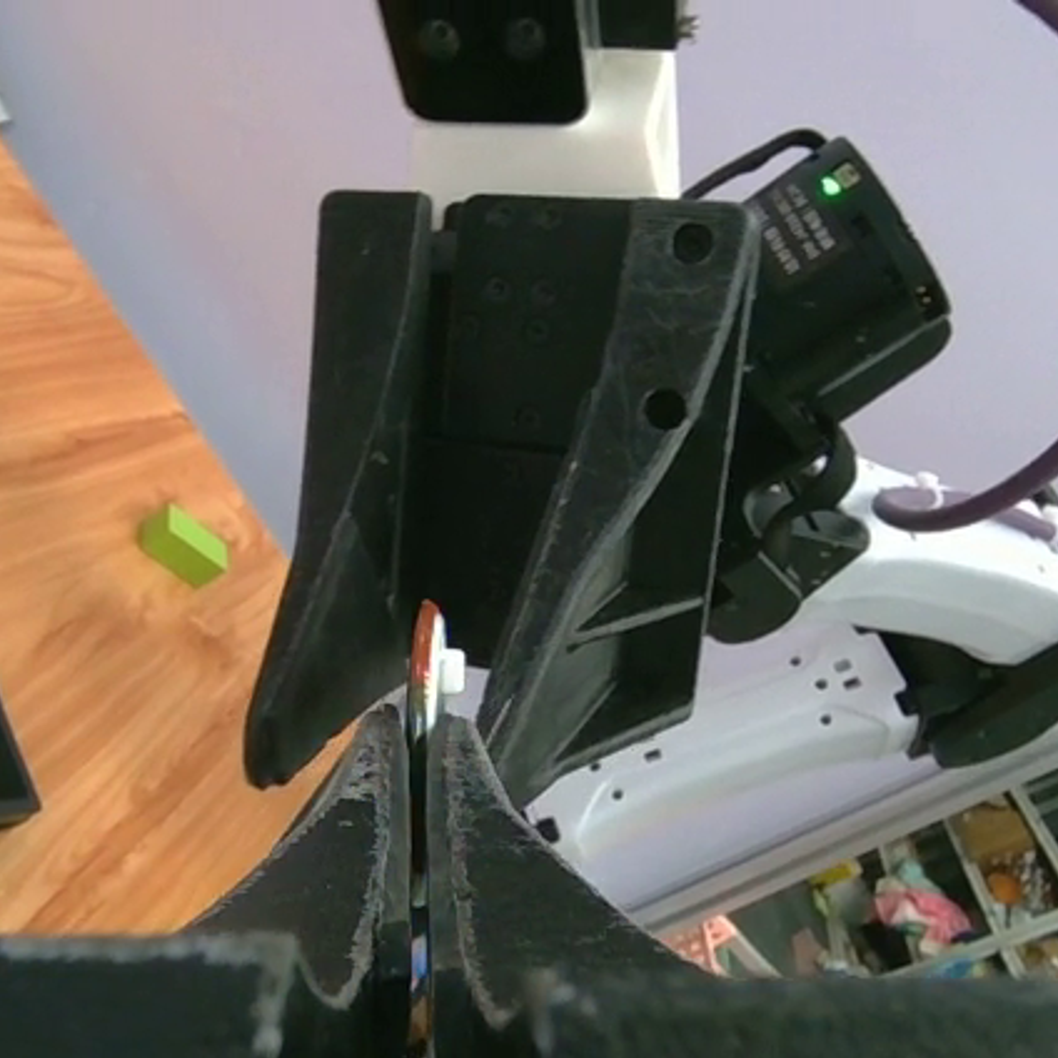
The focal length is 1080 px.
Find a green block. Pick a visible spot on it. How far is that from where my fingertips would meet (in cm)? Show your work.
Where the fingertips would meet: pixel (421, 736), depth ≈ 14.9 cm
Green block: pixel (180, 542), depth ≈ 65.8 cm
Ahead = object depth − fingertip depth = 65.8 − 14.9 = 50.9 cm
Right of the fingertips ≈ -15.1 cm
Down from the fingertips ≈ -5.8 cm
Straight-line distance = √(ahead² + right² + down²) = √(50.9² + (-15.1)² + (-5.8)²) = 53.4 cm
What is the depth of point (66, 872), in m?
0.475
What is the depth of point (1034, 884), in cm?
480.5
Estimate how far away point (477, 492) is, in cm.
23.1
